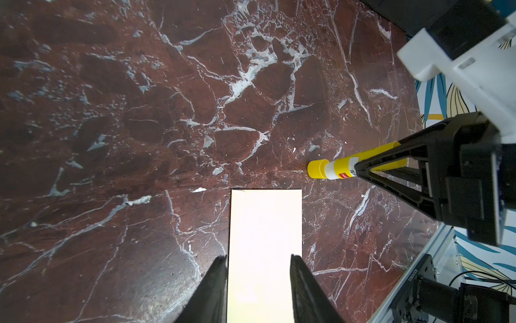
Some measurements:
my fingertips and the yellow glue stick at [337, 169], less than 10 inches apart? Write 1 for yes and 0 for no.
1
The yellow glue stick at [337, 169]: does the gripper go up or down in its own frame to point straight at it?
down
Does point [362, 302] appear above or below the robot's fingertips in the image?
below
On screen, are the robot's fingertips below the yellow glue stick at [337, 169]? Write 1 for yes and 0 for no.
1
